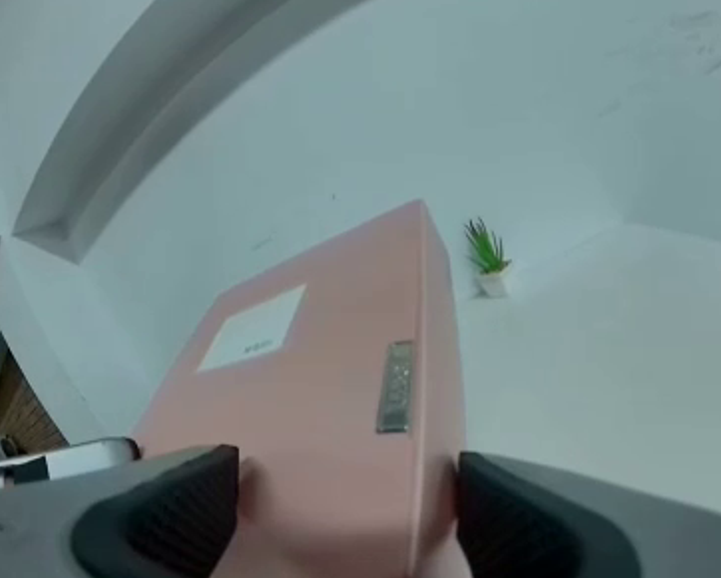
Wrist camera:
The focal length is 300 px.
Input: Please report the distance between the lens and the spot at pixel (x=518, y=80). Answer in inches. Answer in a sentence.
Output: That's 17.1 inches.
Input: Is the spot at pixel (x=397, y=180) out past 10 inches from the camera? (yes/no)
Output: Yes
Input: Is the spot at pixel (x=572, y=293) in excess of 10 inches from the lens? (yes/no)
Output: Yes
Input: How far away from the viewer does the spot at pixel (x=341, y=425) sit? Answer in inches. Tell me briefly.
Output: 3.6 inches or so.
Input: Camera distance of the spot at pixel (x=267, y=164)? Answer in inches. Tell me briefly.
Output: 21.7 inches or so.
